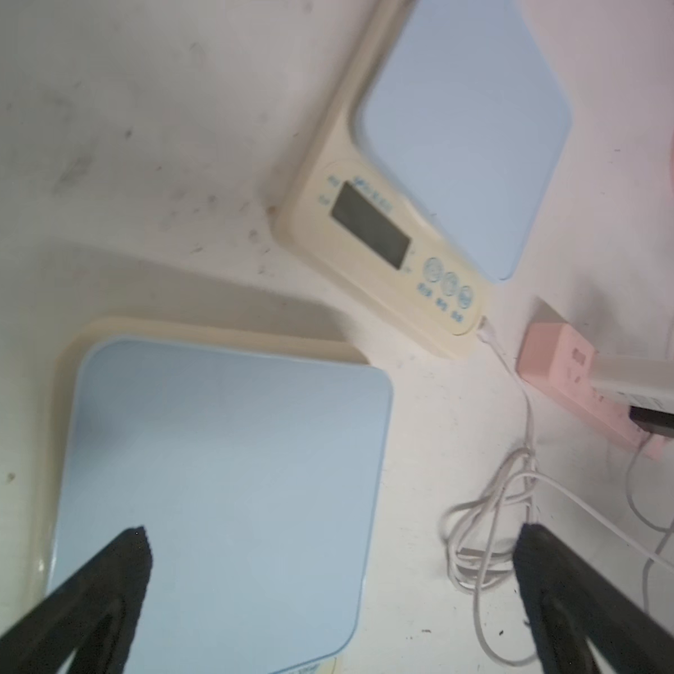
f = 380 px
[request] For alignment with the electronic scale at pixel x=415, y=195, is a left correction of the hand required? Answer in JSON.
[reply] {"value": false}
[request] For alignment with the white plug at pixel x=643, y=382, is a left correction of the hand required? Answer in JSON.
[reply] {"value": false}
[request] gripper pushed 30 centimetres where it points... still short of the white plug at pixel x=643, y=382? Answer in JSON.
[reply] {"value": false}
